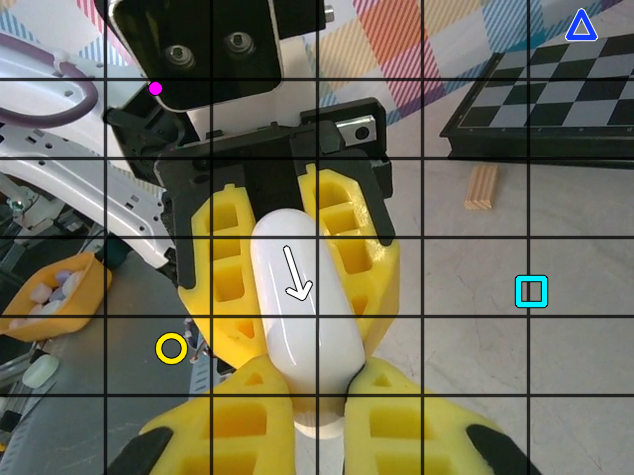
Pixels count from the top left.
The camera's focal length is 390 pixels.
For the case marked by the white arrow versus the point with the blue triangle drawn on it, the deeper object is the point with the blue triangle drawn on it.
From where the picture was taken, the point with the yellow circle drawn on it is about 56.7 cm away.
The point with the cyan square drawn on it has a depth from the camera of 36.2 cm.
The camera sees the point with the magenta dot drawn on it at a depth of 12.0 cm.
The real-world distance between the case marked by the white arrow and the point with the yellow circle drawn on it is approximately 54.2 cm.
